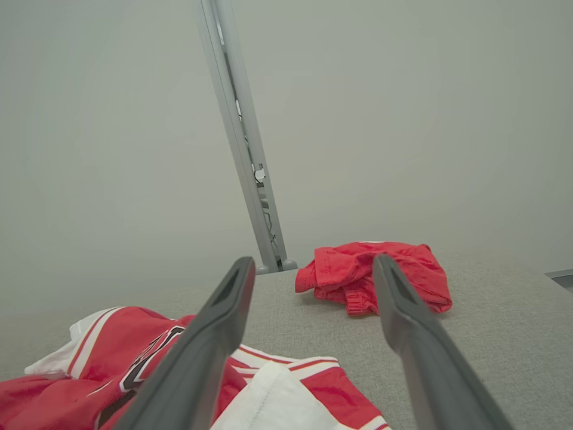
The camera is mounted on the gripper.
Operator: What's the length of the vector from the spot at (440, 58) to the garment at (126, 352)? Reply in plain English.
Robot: 30.1 inches or so.
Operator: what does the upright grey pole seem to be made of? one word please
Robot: metal
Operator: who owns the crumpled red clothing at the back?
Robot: can't tell from the photo who it belongs to.
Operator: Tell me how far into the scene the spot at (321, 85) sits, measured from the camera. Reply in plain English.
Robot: The camera is 26.2 inches from the spot at (321, 85).
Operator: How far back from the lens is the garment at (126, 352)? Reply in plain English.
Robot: The garment at (126, 352) sits about 10.0 inches away.
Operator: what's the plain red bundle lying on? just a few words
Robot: on a grey surface
